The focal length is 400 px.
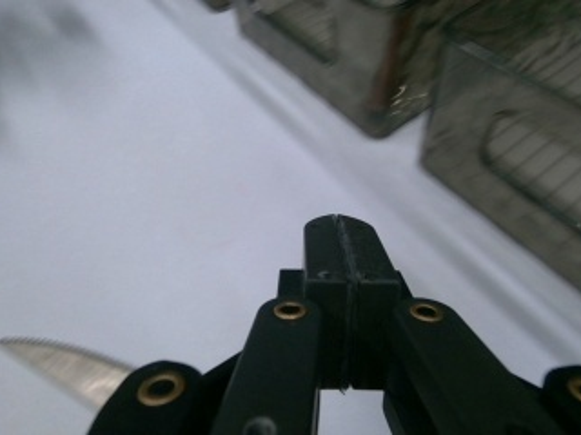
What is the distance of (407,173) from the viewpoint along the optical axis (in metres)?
0.20

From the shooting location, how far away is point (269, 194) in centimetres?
20.6

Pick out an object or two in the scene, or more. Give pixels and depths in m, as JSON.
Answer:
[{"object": "serrated blade", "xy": [66, 367], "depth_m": 0.170}]

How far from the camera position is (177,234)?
0.656 feet

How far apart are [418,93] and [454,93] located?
0.176 ft

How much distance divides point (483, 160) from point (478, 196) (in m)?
0.02

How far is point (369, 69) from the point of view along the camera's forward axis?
7.28 inches

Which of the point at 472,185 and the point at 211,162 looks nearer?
the point at 472,185

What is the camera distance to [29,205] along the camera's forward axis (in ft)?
0.73

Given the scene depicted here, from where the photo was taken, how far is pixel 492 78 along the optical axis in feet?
0.45

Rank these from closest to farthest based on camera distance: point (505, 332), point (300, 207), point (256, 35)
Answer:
point (505, 332) → point (300, 207) → point (256, 35)

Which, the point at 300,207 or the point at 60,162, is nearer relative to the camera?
the point at 300,207

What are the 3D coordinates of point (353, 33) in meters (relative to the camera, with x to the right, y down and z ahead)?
(0.029, -0.084, 0.179)

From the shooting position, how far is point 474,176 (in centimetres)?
17.4

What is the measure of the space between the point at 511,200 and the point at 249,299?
12.0 centimetres

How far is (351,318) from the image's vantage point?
7.4 centimetres

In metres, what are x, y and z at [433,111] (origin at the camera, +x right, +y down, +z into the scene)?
(0.063, -0.047, 0.172)

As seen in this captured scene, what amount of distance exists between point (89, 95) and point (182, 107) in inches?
2.86
